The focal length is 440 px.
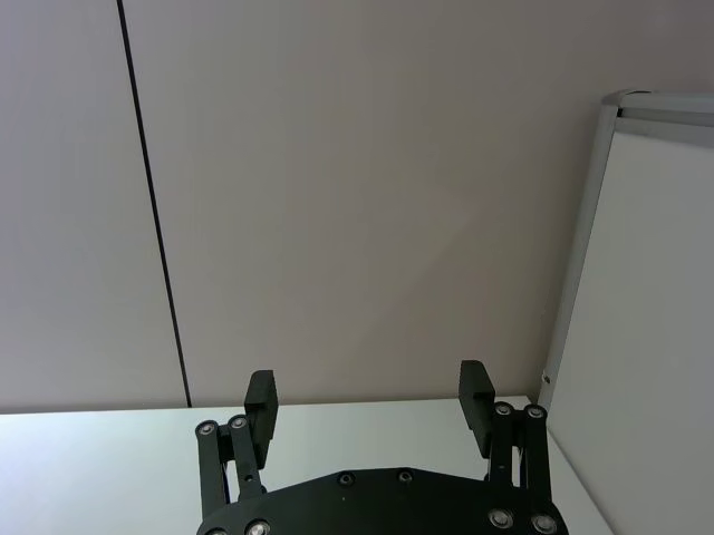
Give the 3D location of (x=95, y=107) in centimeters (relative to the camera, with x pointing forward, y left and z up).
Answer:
(40.2, 23.8, 14.8)

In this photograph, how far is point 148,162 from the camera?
0.42 meters

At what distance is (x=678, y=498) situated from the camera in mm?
327

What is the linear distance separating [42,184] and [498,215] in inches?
18.08

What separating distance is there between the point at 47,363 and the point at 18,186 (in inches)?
8.37

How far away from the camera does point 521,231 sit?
0.47m

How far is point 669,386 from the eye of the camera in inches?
13.17

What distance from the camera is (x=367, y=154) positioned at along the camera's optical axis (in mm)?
431

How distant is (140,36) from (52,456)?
43.7 cm

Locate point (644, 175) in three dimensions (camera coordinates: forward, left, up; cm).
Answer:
(36.0, -24.0, 7.6)

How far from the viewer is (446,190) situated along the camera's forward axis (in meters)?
0.45

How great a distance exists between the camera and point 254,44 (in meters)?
0.39

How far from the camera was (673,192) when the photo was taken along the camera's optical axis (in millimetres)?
331

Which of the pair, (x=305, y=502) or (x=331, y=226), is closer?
(x=305, y=502)

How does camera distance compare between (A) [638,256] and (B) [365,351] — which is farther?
(B) [365,351]

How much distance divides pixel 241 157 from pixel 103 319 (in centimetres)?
24.8

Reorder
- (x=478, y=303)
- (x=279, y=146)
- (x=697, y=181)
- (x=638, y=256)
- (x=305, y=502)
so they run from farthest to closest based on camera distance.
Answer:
(x=478, y=303) > (x=279, y=146) > (x=638, y=256) > (x=697, y=181) > (x=305, y=502)

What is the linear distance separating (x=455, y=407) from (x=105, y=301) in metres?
0.43

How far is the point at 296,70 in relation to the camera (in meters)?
0.40

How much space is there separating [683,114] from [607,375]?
0.758ft

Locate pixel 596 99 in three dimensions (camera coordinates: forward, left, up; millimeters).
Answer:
(417, -232, 161)

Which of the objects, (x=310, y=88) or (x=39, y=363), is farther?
(x=39, y=363)

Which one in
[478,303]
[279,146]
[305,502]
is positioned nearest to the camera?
[305,502]
